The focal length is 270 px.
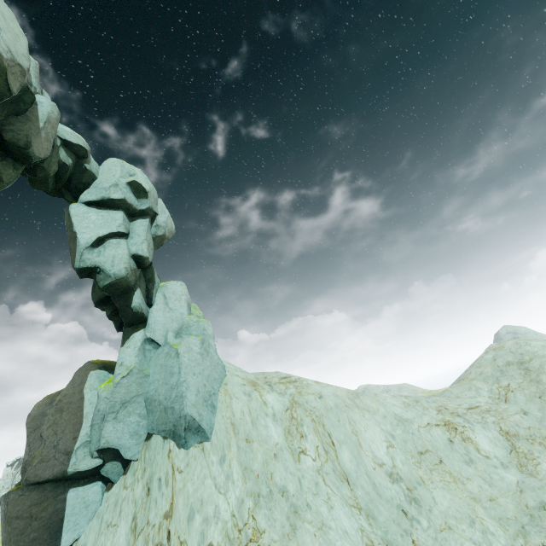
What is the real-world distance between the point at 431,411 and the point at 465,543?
6.64 metres

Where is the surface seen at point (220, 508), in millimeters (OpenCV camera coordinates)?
(-2583, 11611, 13438)

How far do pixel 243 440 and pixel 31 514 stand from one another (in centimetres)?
1169

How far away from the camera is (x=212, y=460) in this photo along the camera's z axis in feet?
49.4

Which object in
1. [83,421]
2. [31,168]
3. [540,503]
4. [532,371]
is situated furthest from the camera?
[532,371]

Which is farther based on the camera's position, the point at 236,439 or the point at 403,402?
the point at 403,402

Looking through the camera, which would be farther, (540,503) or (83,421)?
(83,421)

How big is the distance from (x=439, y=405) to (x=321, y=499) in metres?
10.2

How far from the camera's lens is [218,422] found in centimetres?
1645

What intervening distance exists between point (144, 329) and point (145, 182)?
1074 centimetres

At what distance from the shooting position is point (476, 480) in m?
13.8

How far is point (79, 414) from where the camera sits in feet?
54.6

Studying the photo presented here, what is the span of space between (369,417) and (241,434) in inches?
318

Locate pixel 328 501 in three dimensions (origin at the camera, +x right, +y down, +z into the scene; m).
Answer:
(2.66, 11.03, 13.20)

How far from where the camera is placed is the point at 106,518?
1466 cm

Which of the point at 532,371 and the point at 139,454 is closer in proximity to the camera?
the point at 139,454

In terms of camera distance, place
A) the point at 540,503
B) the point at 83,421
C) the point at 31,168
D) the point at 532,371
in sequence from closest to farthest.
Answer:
1. the point at 540,503
2. the point at 31,168
3. the point at 83,421
4. the point at 532,371

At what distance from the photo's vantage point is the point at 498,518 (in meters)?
12.2

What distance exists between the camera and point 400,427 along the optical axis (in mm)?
16781

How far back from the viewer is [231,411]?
16.9 metres

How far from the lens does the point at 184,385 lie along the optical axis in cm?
1612

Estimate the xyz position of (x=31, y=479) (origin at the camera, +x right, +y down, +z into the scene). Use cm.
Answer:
(-1338, 1140, 1510)

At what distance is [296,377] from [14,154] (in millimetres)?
20031
